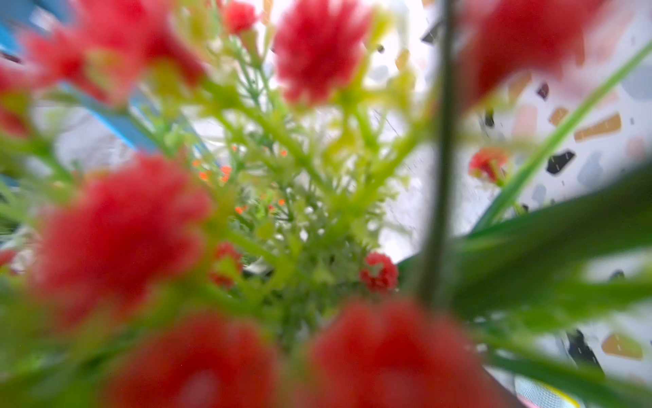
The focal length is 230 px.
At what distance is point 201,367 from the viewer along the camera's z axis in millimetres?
59

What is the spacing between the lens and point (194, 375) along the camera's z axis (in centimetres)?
5.7

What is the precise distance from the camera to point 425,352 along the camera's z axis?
0.054m

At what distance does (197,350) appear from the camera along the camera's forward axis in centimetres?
6.2

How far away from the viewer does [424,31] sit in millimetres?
392

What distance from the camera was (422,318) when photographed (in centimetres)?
5.2

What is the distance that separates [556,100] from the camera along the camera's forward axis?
0.344m

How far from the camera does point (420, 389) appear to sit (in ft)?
0.158
